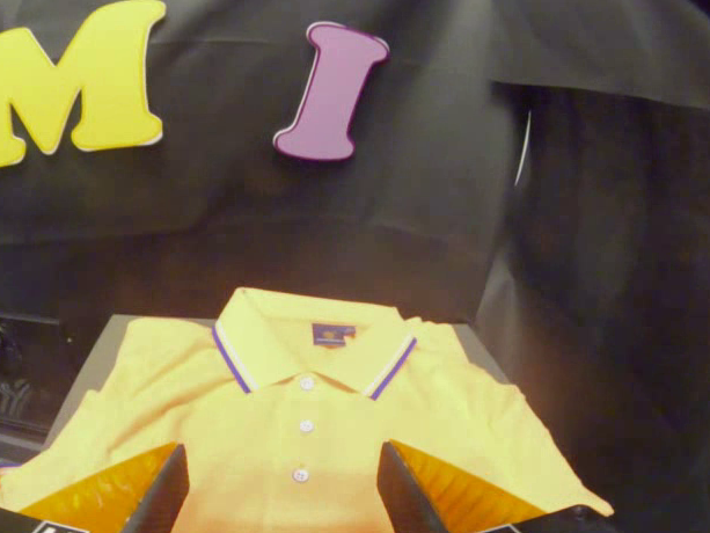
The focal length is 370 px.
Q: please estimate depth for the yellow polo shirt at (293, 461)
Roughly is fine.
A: roughly 7 inches
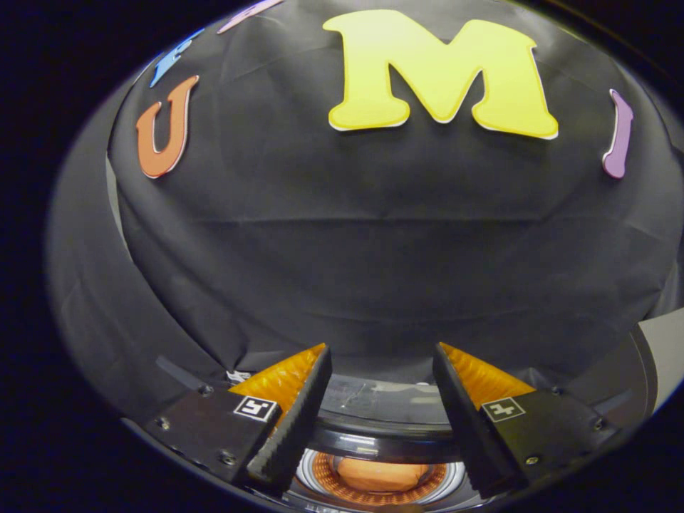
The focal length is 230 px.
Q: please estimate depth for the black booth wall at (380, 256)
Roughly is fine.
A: roughly 14 inches
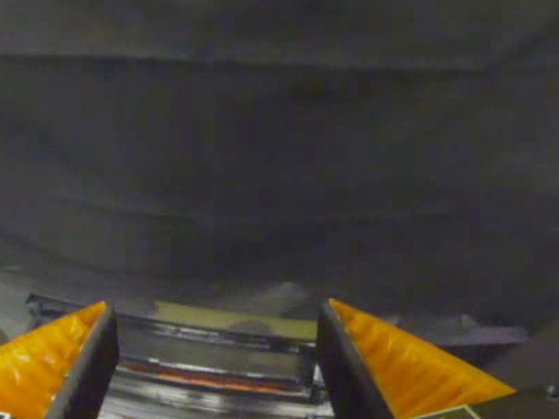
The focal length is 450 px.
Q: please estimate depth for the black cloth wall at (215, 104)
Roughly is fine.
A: roughly 18 inches
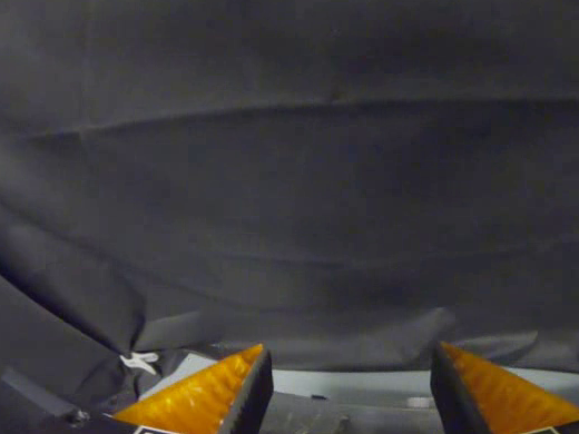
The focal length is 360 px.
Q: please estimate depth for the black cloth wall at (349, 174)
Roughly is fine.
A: roughly 14 inches
